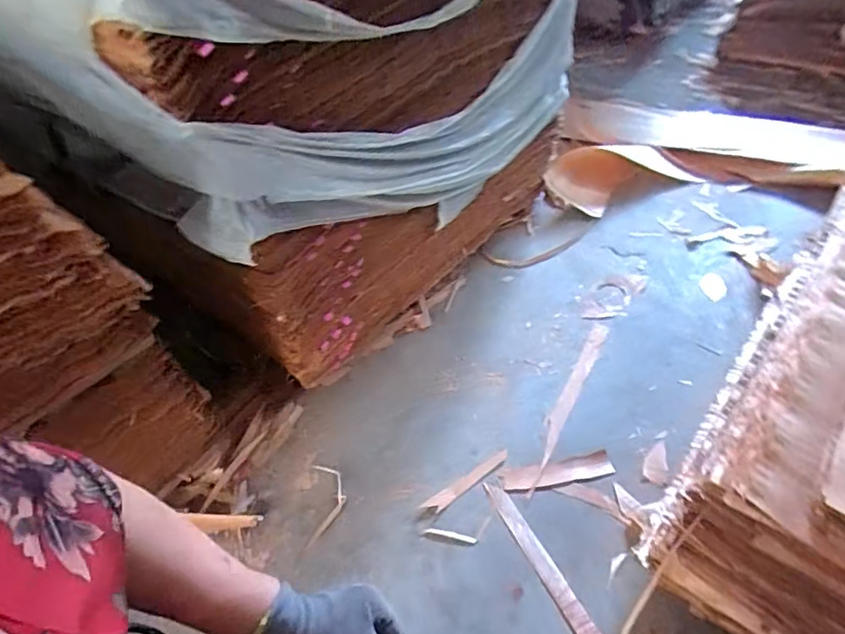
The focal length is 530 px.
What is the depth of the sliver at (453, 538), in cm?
125.5
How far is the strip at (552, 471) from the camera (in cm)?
135.2
